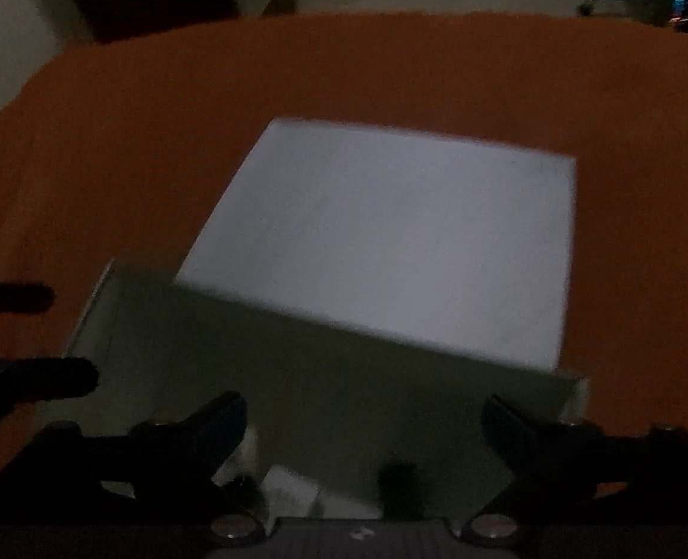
> Give me the range from the camera to the spot at 346,215.
A: 93 cm B: 46 cm
B
> How much deeper does the spot at 245,102 sit in the image than the spot at 455,308?
A: 27 cm B: 45 cm
A
> Work out how far the spot at 89,209 is from the camera's viewpoint.
A: 61 cm B: 31 cm
A
> Estimate the distance that separates the spot at 671,112 and the spot at 455,308.
A: 76 cm B: 44 cm
B
